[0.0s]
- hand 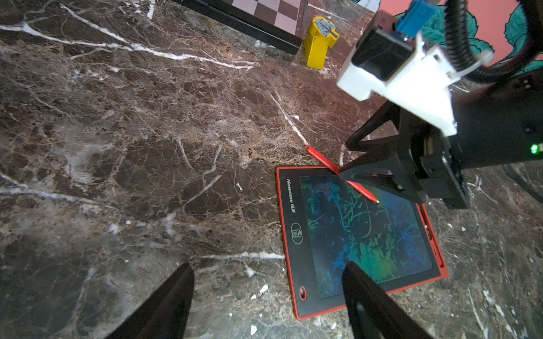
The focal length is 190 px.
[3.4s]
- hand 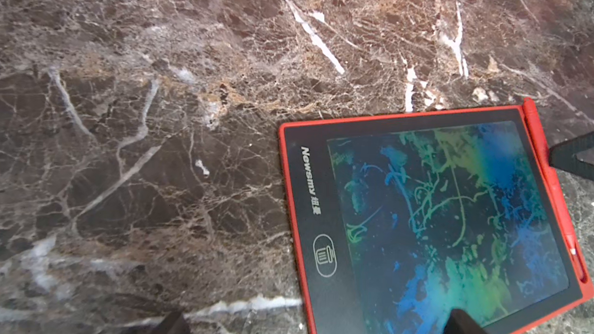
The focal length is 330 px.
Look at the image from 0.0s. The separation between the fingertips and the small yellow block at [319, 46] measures 31.2 cm.
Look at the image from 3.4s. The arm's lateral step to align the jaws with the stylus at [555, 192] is 18.7 cm right.
